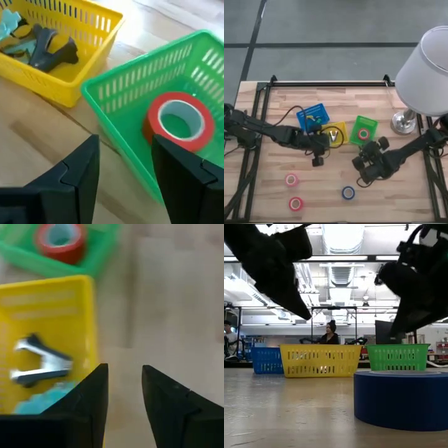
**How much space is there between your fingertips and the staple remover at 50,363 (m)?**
0.109

